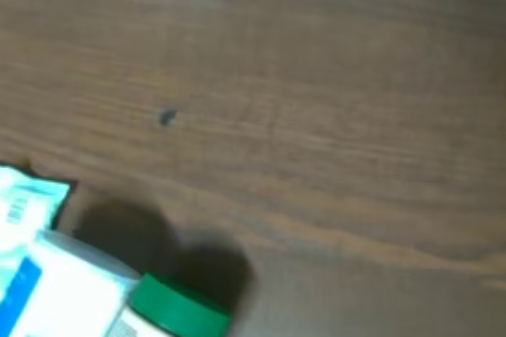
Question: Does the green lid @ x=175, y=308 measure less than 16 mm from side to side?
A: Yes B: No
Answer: B

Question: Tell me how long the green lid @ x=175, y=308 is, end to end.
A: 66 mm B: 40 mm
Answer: A

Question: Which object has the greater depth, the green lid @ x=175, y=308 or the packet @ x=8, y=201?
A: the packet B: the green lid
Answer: A

